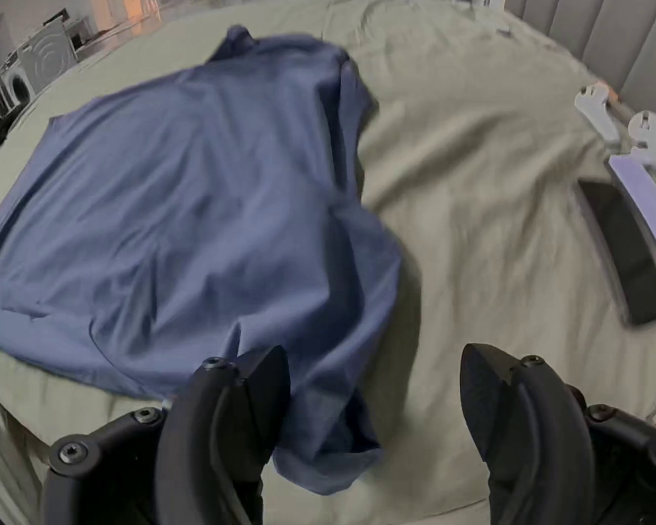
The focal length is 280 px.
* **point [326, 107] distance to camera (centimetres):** 24.9
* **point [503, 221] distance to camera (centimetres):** 18.9
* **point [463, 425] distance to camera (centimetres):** 13.2
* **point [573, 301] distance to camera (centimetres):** 15.3
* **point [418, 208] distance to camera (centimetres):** 20.2
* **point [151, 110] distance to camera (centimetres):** 31.7
